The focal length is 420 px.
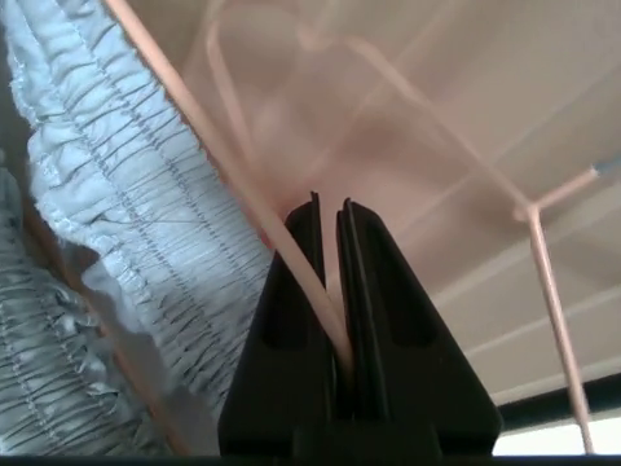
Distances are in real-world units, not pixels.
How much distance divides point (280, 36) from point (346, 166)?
200mm

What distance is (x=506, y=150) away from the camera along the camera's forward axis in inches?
20.81

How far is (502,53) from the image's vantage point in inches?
17.03

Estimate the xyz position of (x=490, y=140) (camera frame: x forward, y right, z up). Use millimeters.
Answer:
(520, 224, 115)

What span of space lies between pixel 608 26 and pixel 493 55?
0.102 m

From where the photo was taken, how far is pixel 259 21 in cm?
42.6

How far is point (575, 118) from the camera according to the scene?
0.481m

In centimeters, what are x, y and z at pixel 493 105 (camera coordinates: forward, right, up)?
(48.1, 21.0, 14.6)

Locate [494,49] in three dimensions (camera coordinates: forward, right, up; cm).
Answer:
(43.1, 19.0, 18.9)

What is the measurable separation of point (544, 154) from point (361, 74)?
0.833 ft

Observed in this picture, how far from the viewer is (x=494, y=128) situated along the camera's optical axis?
19.92 inches

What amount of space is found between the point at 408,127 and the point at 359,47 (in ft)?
0.408

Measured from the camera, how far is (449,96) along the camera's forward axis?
0.480 meters

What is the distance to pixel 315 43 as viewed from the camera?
1.450 ft

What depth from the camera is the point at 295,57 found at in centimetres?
45.7

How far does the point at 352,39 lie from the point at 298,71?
7.0 centimetres

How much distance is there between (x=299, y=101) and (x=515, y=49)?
0.237 metres

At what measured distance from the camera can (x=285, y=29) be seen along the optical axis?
0.432 meters
